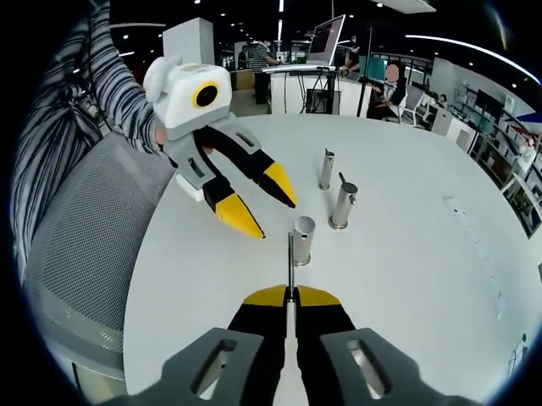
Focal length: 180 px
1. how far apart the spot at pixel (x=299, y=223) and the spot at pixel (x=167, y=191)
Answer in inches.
roughly 10.5 in
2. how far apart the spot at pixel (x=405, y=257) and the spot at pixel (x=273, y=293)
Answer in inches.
roughly 7.7 in
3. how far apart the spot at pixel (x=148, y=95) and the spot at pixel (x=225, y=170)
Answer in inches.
roughly 8.7 in
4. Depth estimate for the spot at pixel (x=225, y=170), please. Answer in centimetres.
roughly 32.1 cm
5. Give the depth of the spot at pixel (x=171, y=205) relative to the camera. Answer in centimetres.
roughly 25.9 cm
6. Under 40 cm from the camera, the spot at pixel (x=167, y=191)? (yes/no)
yes
